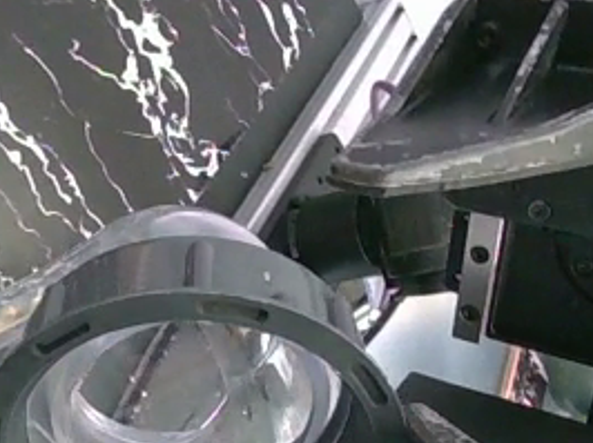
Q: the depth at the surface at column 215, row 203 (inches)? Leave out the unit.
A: 22.4
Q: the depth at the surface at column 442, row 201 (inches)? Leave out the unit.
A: 20.6
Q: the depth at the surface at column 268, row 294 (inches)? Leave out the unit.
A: 4.8
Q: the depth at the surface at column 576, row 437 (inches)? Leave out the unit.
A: 9.6
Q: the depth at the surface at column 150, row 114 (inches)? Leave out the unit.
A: 21.0
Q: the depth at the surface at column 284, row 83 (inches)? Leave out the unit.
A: 26.0
